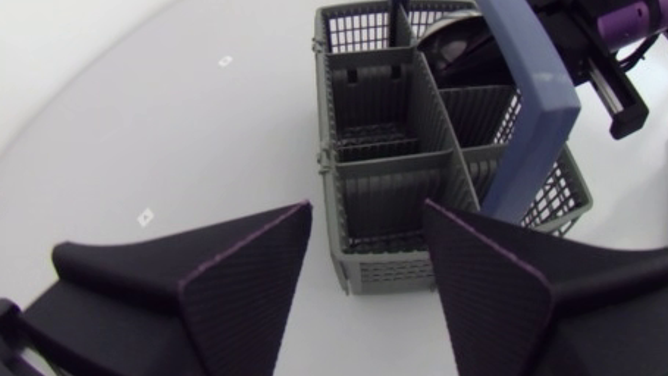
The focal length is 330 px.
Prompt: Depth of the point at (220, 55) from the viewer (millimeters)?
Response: Estimated at 421mm.

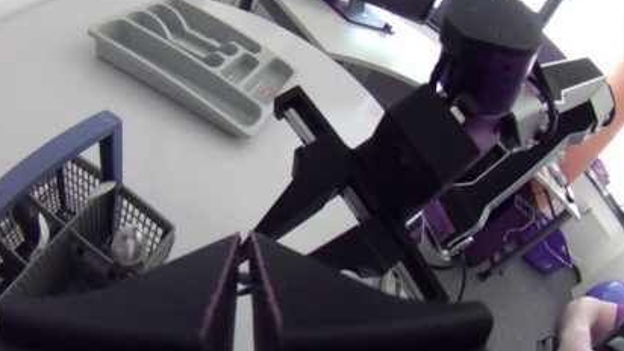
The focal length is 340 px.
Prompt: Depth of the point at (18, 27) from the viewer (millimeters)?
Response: Estimated at 455mm.

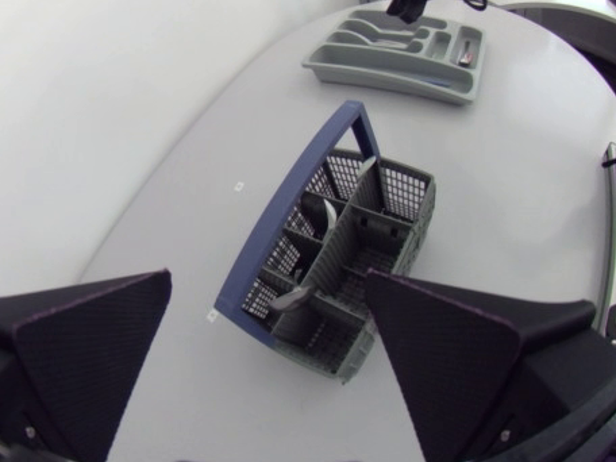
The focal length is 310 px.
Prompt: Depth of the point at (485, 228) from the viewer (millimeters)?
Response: Estimated at 367mm.

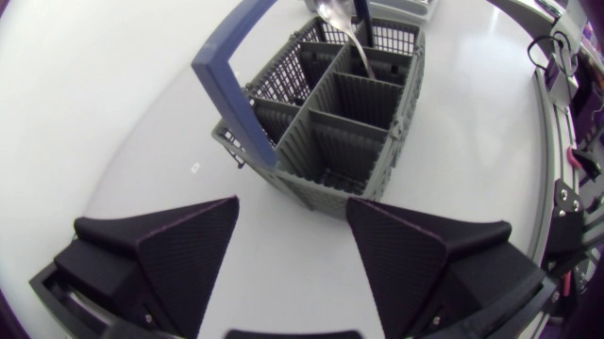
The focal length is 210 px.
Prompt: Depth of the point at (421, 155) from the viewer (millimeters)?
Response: Estimated at 232mm.

